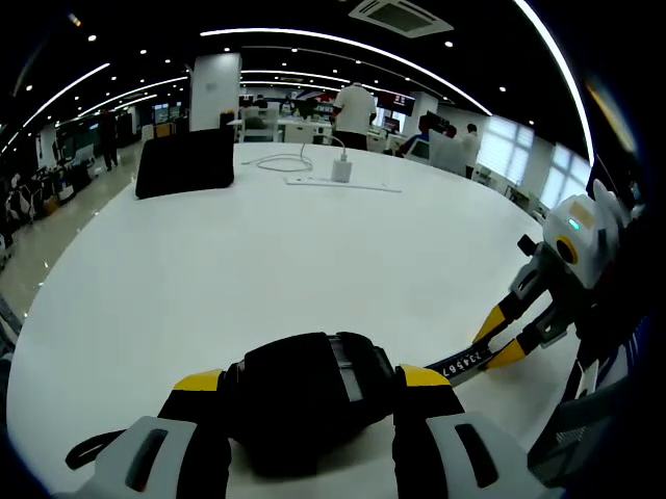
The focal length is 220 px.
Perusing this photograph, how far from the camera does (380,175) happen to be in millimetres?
637

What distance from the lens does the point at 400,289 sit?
0.239 metres

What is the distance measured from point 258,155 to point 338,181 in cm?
33.4

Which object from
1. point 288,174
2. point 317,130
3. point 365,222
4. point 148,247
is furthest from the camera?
point 317,130

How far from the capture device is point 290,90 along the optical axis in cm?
479.0

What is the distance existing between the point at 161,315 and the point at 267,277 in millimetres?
118

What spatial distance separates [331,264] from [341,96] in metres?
2.954

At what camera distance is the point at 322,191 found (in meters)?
0.440

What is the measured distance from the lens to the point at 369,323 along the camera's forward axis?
197mm

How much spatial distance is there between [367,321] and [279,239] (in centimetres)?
15.5

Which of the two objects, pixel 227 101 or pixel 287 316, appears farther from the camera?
pixel 227 101

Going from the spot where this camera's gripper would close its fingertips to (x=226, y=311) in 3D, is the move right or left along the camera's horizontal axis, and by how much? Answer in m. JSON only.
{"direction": "left", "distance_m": 0.090}

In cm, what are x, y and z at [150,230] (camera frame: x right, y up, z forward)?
(-26.1, 5.0, 26.1)

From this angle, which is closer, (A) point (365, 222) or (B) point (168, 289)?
(B) point (168, 289)

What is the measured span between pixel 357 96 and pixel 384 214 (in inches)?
108.89

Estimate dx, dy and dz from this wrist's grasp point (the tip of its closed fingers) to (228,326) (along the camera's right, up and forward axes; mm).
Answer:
(-83, 4, 57)

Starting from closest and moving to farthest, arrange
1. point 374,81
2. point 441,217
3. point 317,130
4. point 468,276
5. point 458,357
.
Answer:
point 458,357 → point 468,276 → point 441,217 → point 317,130 → point 374,81

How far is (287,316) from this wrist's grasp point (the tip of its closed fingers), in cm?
8.4

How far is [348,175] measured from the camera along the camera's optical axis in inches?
19.45

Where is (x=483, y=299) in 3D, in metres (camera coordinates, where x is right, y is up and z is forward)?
(0.221, -0.051, 0.242)

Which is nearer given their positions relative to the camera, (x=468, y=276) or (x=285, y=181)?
(x=468, y=276)

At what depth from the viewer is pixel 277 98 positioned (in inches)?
183.74

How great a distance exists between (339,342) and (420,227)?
1.181 ft

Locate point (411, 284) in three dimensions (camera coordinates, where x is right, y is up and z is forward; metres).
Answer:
(0.107, -0.025, 0.248)

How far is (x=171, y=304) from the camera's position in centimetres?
17.7

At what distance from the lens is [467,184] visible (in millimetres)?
975

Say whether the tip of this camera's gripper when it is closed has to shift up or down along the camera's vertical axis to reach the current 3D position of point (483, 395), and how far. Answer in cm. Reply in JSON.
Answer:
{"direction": "down", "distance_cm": 6.5}
